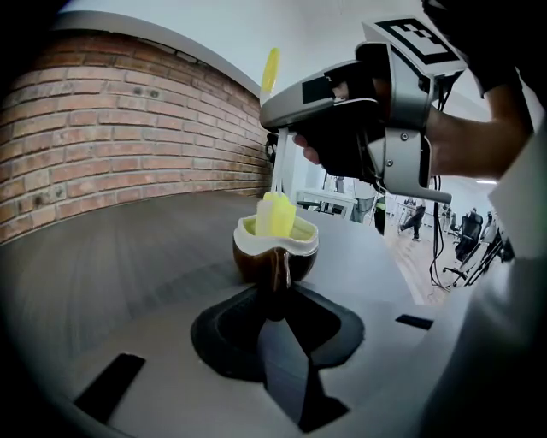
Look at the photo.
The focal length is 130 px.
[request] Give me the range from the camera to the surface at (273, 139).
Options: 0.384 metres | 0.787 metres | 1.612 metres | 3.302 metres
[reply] 0.787 metres
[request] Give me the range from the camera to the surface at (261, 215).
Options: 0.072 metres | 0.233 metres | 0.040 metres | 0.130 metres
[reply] 0.130 metres
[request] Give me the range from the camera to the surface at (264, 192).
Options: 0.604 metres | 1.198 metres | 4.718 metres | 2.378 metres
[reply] 1.198 metres
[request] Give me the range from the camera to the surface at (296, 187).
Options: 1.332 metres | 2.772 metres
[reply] 1.332 metres
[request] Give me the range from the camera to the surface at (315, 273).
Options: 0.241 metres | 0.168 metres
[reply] 0.168 metres
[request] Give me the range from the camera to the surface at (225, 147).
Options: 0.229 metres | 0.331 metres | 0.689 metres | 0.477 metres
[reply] 0.689 metres
